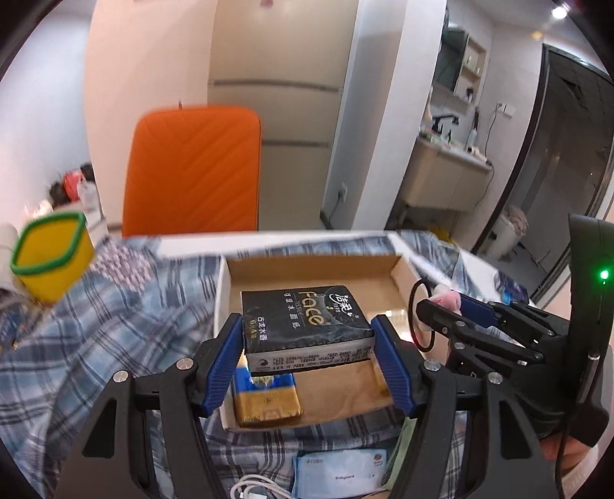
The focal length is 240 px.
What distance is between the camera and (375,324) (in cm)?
10.9

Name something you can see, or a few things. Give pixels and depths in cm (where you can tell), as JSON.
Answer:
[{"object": "open cardboard box", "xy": [307, 265], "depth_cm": 29.0}, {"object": "orange chair", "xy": [192, 172], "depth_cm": 45.4}, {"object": "black tissue pack", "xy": [306, 321], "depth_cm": 11.2}, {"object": "blue plaid cloth", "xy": [107, 331]}]

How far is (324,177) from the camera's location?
101.0 centimetres

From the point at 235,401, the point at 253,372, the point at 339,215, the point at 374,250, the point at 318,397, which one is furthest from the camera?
the point at 339,215

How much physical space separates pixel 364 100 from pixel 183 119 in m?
1.021

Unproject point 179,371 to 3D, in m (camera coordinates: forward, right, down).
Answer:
(0.068, -0.045, 0.041)

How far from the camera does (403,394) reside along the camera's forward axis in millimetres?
68

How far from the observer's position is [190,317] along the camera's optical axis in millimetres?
237

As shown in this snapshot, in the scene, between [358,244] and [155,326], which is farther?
[358,244]

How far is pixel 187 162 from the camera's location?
44.3 centimetres

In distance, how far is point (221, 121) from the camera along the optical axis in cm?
40.7

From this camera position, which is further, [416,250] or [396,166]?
[396,166]

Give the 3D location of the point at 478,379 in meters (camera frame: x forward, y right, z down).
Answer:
(0.062, 0.065, 0.047)

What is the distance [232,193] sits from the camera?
46.4 cm

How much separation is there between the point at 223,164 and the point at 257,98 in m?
0.466

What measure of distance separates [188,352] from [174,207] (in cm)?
40.5

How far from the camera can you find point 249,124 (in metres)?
0.409

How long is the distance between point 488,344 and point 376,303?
0.197 m
